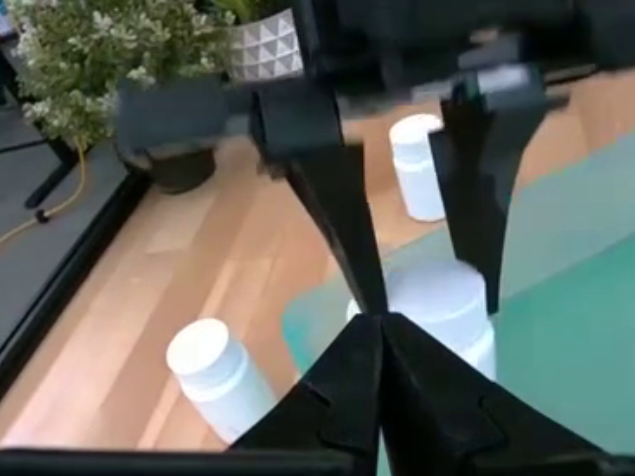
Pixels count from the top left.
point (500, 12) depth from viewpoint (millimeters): 127
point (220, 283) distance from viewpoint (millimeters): 436
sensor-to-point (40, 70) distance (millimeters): 454
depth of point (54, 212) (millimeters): 2608
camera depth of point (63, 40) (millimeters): 445
